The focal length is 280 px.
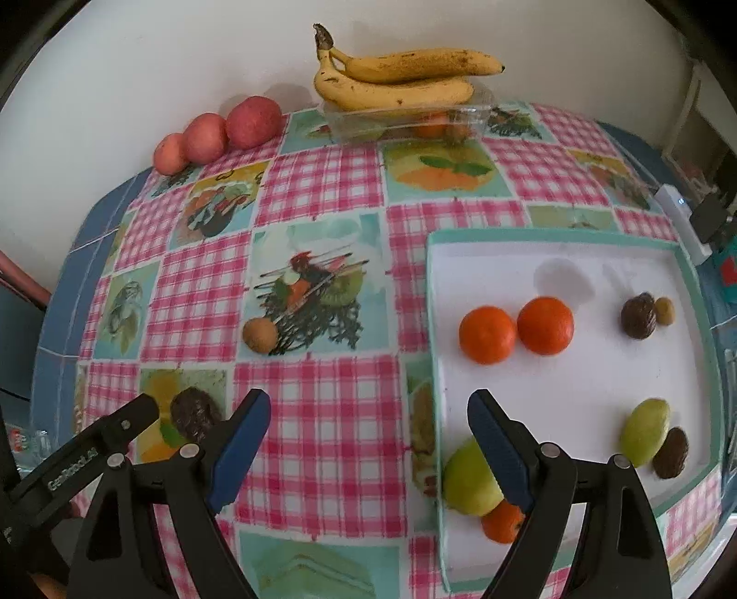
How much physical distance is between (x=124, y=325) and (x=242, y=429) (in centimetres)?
27.2

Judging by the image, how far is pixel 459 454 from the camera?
127mm

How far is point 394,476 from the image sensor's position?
0.504 ft

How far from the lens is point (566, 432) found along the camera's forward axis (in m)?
0.142

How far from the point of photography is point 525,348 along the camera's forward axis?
16.8 cm

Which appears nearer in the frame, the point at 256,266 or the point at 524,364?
the point at 524,364

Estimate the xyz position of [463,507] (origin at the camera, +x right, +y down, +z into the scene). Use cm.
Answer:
(4.8, 9.5, 11.2)

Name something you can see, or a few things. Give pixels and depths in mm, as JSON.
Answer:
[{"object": "tray", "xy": [543, 249], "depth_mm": 187}]

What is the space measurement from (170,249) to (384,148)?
10.31 inches

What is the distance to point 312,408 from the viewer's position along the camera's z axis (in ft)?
0.580

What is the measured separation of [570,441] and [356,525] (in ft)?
0.492

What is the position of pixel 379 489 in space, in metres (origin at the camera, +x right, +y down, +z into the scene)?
(0.008, 0.106, 0.151)

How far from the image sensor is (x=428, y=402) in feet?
0.553

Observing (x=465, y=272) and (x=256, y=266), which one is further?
(x=256, y=266)

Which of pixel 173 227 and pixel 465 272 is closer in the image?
pixel 465 272

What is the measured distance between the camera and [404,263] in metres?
0.207

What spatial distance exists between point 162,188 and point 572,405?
549 mm

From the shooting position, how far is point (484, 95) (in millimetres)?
216
